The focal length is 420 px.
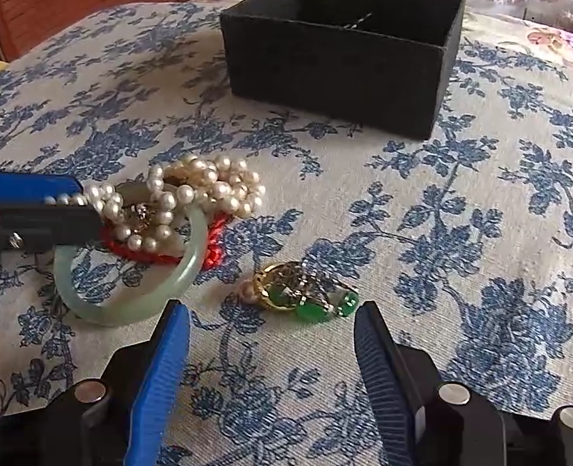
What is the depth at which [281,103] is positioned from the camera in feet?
0.805

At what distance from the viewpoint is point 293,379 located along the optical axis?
138 mm

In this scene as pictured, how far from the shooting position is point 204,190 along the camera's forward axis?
6.77 inches

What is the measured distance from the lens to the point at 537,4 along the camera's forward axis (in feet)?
5.013

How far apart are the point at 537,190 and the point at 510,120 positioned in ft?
0.208

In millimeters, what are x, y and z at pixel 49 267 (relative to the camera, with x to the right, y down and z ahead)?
(-110, 18, 173)

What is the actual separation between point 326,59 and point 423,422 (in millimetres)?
186

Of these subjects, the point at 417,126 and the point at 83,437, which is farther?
the point at 417,126

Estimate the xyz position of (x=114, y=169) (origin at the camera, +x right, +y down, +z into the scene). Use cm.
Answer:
(-9.5, -3.4, 21.7)

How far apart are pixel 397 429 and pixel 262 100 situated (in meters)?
0.215

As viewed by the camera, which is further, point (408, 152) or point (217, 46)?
point (217, 46)

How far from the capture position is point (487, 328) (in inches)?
5.68

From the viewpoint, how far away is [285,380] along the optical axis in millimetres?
138

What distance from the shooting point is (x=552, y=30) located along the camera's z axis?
1017mm

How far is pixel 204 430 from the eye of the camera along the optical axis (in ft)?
0.414

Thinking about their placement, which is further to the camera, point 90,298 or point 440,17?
point 440,17

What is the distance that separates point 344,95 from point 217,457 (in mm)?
187
